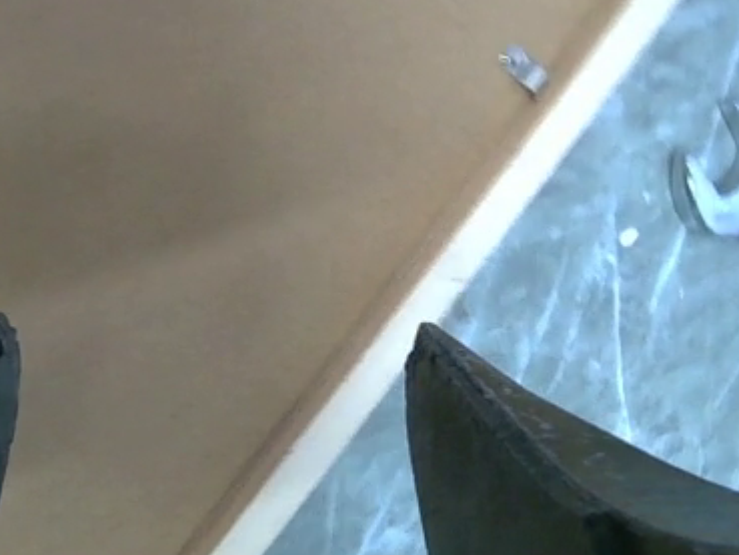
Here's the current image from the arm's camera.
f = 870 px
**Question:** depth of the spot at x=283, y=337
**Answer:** 24.0 cm

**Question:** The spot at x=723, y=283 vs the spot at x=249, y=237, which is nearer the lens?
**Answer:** The spot at x=249, y=237

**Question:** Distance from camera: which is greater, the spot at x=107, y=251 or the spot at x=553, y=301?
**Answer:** The spot at x=553, y=301

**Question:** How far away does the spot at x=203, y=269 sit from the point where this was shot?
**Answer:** 22.1 cm

